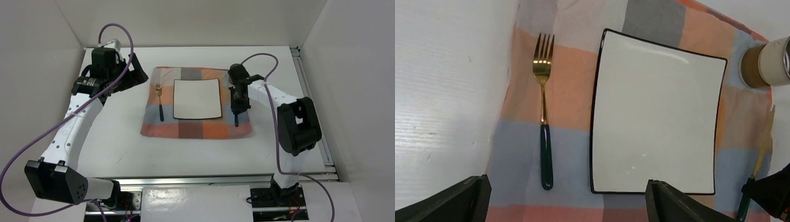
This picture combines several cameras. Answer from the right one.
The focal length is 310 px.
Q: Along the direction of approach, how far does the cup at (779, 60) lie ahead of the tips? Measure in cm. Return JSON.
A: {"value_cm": 30.4}
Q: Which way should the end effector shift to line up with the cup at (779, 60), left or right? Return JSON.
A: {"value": "right"}
